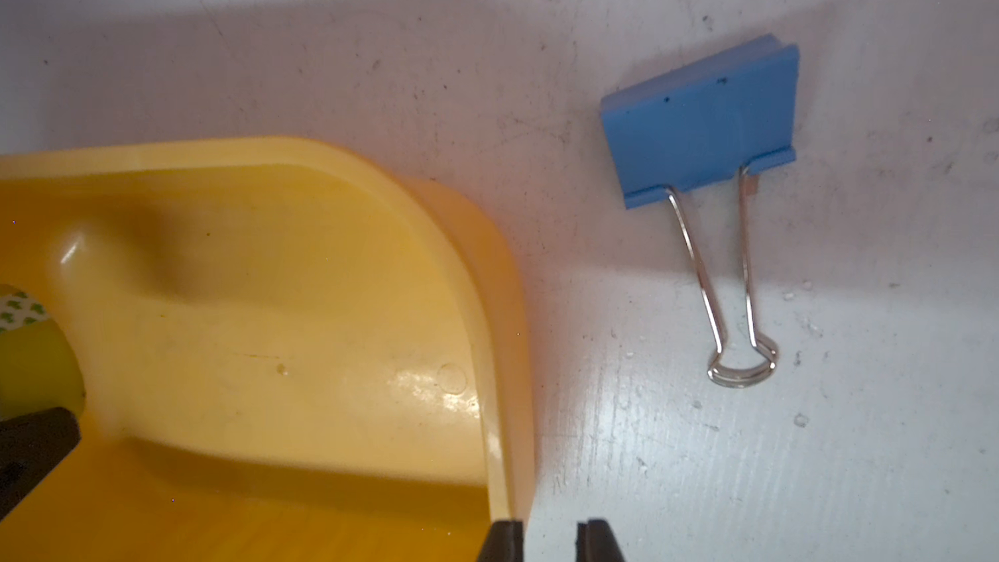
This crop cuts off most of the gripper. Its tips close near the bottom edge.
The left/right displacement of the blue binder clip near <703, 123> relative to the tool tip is 37 millimeters to the right.
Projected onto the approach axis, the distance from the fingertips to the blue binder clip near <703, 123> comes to 67 millimeters.
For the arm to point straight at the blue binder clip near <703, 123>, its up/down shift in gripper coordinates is 72 millimeters up.
